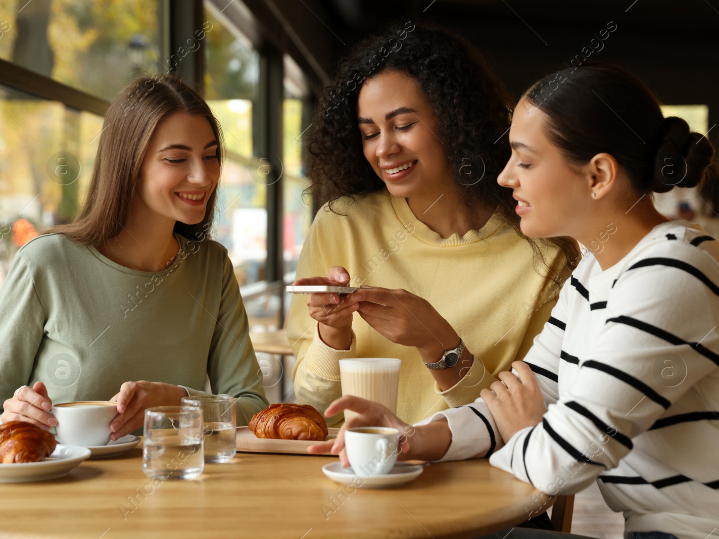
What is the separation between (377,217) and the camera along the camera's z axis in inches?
79.6

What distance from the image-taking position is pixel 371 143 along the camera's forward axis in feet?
6.18

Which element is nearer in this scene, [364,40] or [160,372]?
[160,372]

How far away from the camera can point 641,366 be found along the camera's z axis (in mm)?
1067

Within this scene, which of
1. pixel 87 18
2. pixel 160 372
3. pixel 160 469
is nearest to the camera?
pixel 160 469

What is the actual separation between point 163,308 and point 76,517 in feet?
2.94

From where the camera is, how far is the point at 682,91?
25.7ft

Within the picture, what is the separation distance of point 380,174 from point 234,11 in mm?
3302

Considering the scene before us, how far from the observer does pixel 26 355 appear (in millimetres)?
1576

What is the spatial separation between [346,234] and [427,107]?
40 cm

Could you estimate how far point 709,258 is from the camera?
115 centimetres

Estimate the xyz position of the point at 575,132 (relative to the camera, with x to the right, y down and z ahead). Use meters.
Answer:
(0.38, -0.24, 1.26)

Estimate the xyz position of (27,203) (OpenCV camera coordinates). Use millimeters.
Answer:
(-1093, -218, 2402)

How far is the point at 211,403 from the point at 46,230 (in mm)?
861

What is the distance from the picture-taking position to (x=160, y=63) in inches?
147

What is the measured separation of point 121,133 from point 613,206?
1157mm

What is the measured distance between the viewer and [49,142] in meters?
2.51

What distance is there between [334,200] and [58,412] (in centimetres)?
107

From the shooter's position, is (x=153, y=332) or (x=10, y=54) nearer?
(x=153, y=332)

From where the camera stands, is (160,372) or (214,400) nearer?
(214,400)

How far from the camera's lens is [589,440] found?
1.04 metres

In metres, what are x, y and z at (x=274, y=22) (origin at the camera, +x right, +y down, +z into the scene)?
(-0.64, -1.85, 5.45)

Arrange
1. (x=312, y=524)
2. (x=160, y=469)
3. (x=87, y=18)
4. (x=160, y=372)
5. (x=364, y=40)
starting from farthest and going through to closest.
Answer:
(x=87, y=18), (x=364, y=40), (x=160, y=372), (x=160, y=469), (x=312, y=524)
